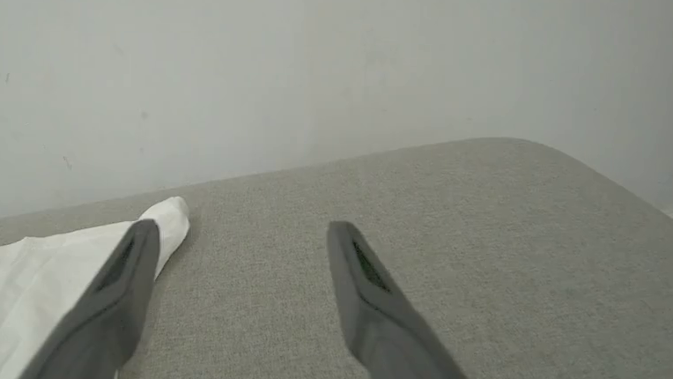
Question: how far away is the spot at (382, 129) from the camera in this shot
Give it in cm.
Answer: Roughly 60.2 cm

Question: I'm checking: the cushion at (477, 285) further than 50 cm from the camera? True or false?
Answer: False

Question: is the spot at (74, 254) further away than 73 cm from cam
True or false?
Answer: False

